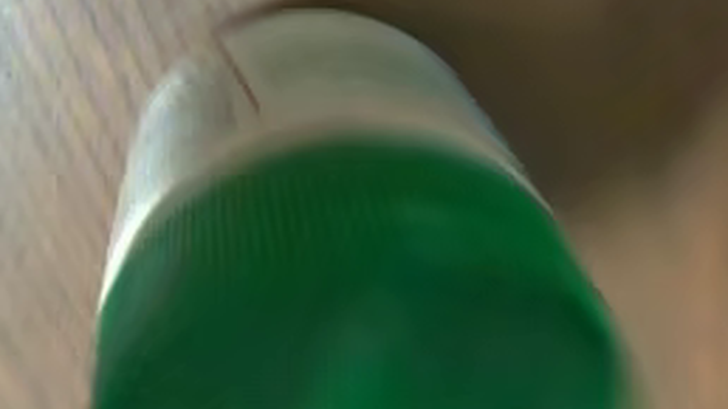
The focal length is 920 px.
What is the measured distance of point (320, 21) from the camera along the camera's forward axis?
15.3 cm

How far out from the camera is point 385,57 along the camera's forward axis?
0.146 metres

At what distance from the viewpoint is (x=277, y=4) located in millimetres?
157

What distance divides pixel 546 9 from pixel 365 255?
0.084 metres

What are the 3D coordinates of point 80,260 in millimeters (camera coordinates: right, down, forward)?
(-52, 10, 175)

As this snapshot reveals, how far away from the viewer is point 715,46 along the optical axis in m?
0.168

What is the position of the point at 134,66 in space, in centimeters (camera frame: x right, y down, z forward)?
(-3.9, -2.4, 15.9)

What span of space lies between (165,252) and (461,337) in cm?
3.4

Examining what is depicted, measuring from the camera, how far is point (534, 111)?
0.170m

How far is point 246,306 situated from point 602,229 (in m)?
0.107

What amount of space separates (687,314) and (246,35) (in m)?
0.112

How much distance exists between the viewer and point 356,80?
0.132 metres

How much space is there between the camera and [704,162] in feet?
0.589

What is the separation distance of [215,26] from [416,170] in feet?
0.228

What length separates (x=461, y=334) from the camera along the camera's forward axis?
9.7 centimetres

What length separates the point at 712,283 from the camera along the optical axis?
0.635 feet

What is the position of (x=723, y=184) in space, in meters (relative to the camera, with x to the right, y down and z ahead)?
(0.074, -0.004, 0.182)
